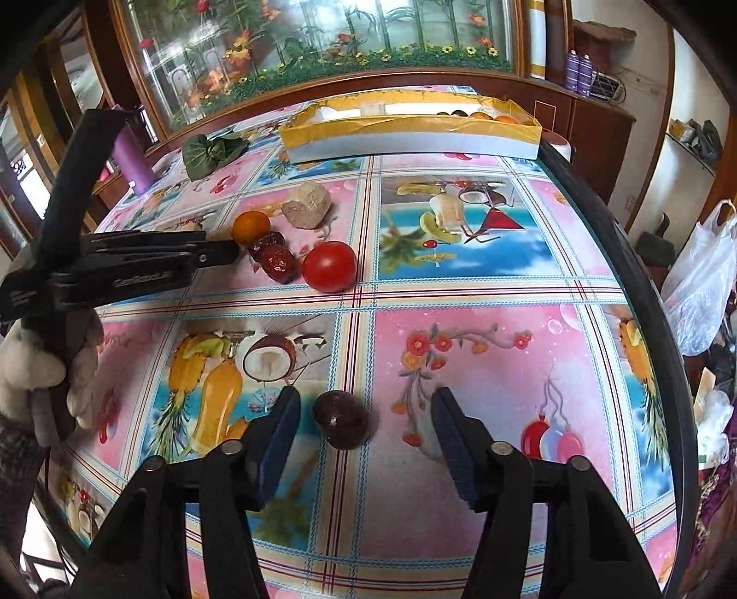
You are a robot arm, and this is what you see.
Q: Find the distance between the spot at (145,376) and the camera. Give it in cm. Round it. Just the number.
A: 16
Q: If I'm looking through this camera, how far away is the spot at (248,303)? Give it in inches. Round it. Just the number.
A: 7
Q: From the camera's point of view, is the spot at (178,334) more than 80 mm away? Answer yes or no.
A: yes
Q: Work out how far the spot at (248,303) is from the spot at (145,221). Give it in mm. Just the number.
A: 312
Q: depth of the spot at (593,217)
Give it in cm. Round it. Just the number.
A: 17
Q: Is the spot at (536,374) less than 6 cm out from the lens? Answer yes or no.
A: no
